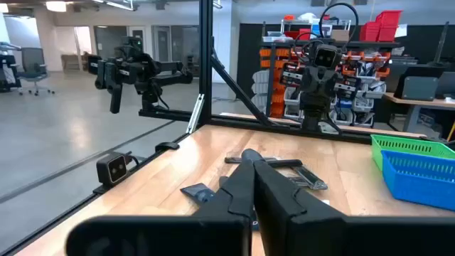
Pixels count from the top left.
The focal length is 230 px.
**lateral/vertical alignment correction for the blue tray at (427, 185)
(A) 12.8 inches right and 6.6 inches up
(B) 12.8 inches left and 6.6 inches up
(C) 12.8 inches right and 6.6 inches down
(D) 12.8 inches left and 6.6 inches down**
(C)

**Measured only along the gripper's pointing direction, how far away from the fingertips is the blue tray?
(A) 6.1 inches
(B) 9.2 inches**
(B)

